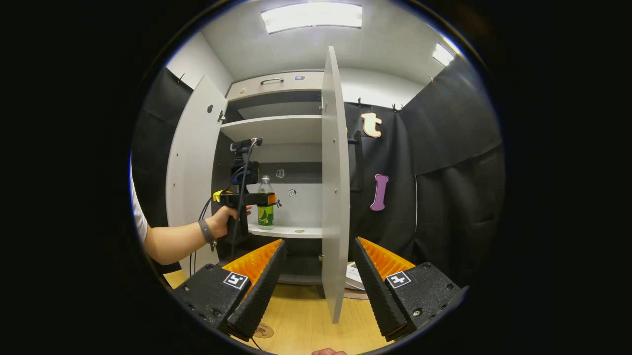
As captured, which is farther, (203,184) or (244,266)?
(203,184)

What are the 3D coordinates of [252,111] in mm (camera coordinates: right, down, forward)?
(-329, -455, 604)

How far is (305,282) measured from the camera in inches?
16.83

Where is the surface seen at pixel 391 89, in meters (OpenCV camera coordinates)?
(0.789, -1.189, 1.027)

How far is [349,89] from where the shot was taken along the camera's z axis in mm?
1030

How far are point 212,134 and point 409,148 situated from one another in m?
1.33

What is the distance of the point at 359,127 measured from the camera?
1.01 meters

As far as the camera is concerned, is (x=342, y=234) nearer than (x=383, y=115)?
Yes

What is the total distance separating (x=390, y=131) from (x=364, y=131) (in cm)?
24.9

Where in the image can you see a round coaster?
(263, 330)

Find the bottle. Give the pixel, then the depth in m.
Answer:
(266,217), 0.556 m

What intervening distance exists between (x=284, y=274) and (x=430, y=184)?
3.663 ft

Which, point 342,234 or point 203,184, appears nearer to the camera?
point 342,234

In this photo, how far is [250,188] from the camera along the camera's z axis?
29.94 inches

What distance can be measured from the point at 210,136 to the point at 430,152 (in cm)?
131.0

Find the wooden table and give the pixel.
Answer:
(305, 320)

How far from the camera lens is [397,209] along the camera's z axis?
1010 mm

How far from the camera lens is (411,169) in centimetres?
101.7

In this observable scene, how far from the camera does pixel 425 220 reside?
0.88 metres

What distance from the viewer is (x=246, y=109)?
0.58 meters
